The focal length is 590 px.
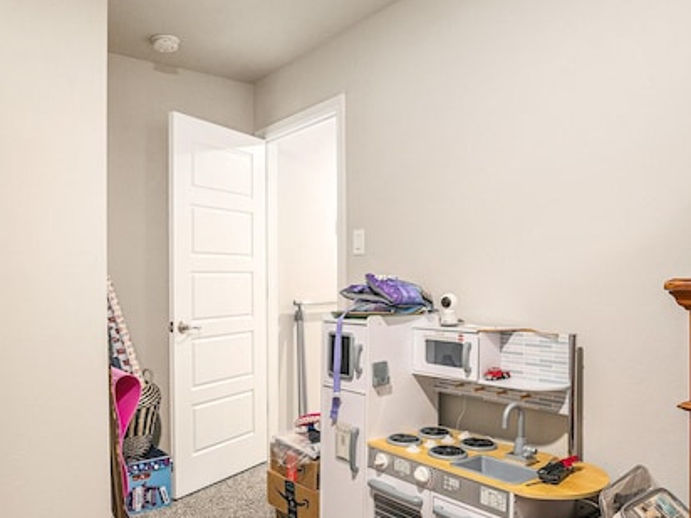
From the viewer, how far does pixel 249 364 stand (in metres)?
3.81

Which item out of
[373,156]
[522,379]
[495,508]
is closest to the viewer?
[495,508]

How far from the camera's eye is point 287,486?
2802mm

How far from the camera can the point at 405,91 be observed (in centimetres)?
295

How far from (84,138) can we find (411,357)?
177 centimetres

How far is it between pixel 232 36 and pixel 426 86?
1.25m

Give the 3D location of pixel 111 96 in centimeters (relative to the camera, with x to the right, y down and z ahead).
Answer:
(-143, -99, 353)

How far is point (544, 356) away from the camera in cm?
224

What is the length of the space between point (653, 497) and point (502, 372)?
0.62 m

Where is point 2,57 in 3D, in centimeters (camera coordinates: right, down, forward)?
(-144, -85, 241)

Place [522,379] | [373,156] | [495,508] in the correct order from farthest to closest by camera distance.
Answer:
1. [373,156]
2. [522,379]
3. [495,508]

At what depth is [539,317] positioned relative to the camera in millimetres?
2362

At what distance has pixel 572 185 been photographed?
2.26 metres

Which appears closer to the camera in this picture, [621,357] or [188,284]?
[621,357]

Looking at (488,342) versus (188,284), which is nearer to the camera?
(488,342)

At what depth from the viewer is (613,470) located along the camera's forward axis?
6.96 ft

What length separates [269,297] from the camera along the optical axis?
400 centimetres

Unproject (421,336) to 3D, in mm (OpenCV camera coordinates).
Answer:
(322, 331, 2535)

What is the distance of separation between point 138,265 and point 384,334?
1882mm

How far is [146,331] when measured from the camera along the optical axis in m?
3.66

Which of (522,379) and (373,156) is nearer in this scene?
(522,379)

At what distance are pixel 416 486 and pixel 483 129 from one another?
4.90 ft

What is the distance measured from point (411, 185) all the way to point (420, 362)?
891 mm
